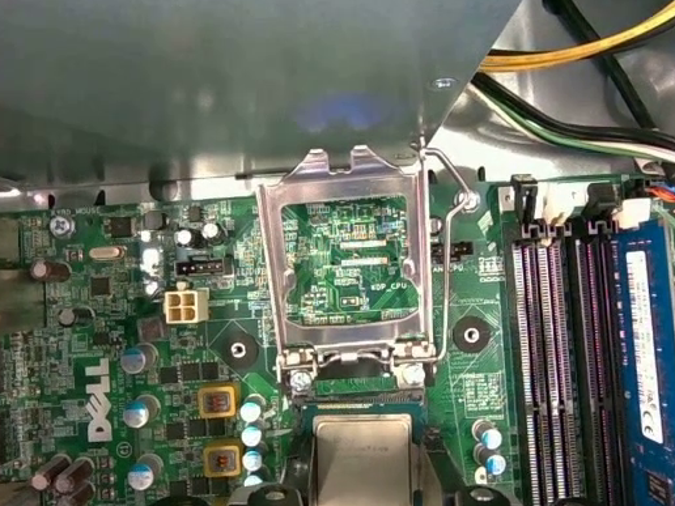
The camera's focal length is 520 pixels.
Seen from the camera, the point at <75, 219> lies at a depth of 17.1 centimetres.
The point at <667, 445> appears at a camera distance of 14.0 centimetres.
Weighing the point at <424, 43> against the point at <446, 135> for camera distance, the nearer is the point at <424, 43>.
